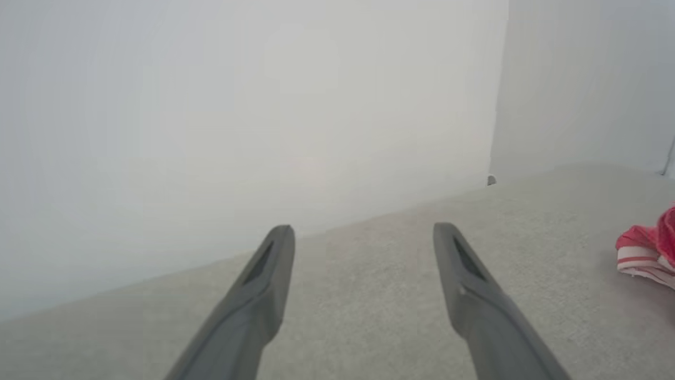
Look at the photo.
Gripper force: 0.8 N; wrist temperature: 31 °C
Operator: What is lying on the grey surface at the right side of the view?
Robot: Red and white striped fabric
Operator: checking depth order, the surface at (223, 278) or the surface at (36, 368) nearer the camera?
Robot: The surface at (36, 368).
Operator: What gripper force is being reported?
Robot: The gripper force is 0.8 N.
Operator: What depth does the camera see the white wall at (200, 71) at? (Unit: centimeters)
Robot: 40.6 cm.
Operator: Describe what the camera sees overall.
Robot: Two dark gripper fingers point forward over a plain grey surface with pale walls behind it. A piece of red fabric with white stripes lies at the right edge. The rest of the surface is mostly empty.
Operator: Guess how far the surface at (361, 361) is from the lens. (Unit: centimeters)
Robot: 21.8 cm.
Operator: Of the surface at (489, 223) and the surface at (311, 343), which lies nearer to the camera?
Robot: The surface at (311, 343).
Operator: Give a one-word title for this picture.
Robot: Emptiness
